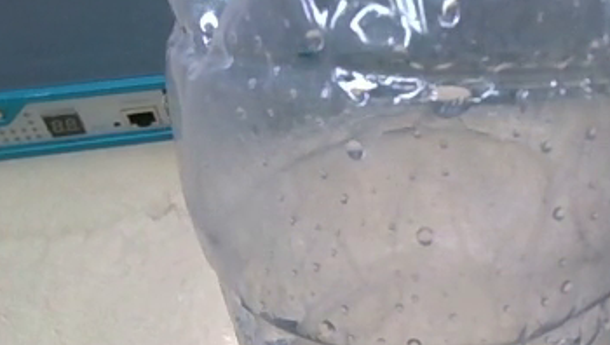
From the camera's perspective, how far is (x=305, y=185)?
67mm

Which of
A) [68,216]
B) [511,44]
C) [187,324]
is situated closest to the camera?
[511,44]

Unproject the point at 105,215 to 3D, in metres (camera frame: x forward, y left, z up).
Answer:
(0.381, 0.092, -0.021)

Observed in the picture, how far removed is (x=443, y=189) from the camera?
0.065 meters

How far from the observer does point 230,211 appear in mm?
72

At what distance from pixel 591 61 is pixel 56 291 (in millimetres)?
328

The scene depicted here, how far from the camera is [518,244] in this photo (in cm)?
6.6

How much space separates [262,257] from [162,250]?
302 millimetres

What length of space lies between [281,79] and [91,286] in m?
0.311

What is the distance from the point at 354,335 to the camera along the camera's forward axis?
0.233 feet

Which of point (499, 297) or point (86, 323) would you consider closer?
point (499, 297)

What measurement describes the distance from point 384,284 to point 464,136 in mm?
16

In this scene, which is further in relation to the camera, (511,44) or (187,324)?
(187,324)

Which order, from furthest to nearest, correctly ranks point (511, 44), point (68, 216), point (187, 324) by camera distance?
point (68, 216)
point (187, 324)
point (511, 44)

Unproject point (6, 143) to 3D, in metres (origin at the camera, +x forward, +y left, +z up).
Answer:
(0.401, 0.141, 0.013)

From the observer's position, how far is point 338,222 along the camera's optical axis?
0.220 ft

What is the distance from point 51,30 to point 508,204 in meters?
0.369

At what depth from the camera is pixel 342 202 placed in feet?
0.218

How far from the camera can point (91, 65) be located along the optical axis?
15.04 inches

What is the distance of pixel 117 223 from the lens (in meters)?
0.377

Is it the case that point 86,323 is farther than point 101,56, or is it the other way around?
point 101,56

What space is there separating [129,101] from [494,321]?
1.093 ft

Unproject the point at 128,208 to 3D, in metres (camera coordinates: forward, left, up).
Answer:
(0.382, 0.082, -0.018)
